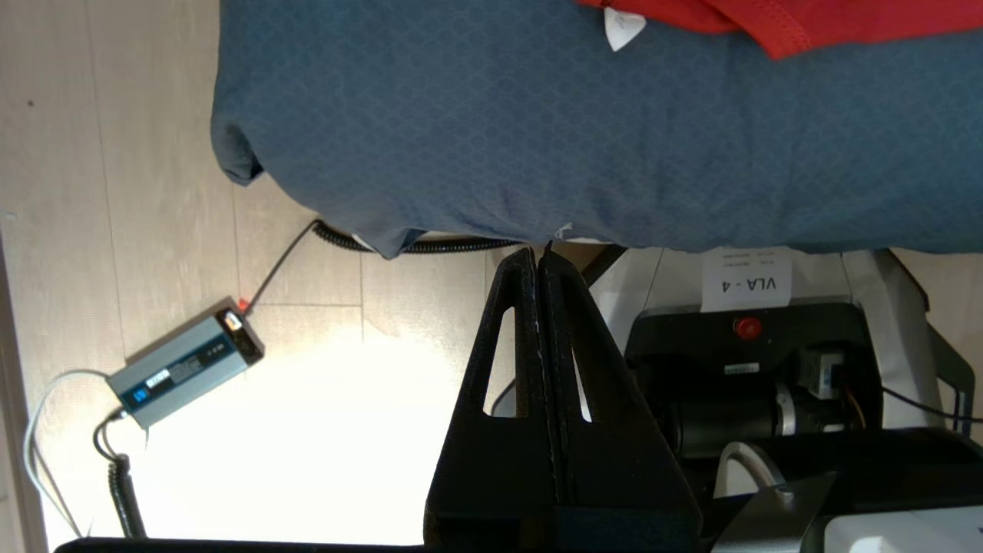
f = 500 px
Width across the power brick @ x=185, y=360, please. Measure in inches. 4.9 in
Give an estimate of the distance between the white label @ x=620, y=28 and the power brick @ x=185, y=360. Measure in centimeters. 88.1 cm
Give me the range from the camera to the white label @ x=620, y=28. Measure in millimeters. 198 mm
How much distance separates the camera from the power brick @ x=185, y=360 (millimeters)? 830 mm
